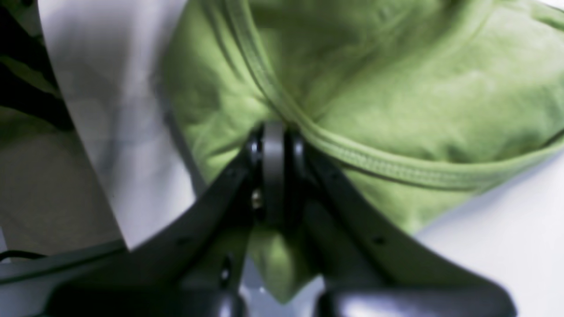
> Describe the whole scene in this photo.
A dark, blurry gripper reaches in from the bottom towards a crumpled green cloth with a raised edge running across it. The cloth lies on a pale, whitish surface. Past the edge of that surface, on the left, there is a darker area with a black cable-like shape.
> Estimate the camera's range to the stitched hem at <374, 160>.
~117 mm
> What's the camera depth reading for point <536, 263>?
~123 mm
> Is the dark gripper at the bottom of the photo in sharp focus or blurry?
It is blurry.
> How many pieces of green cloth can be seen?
One.
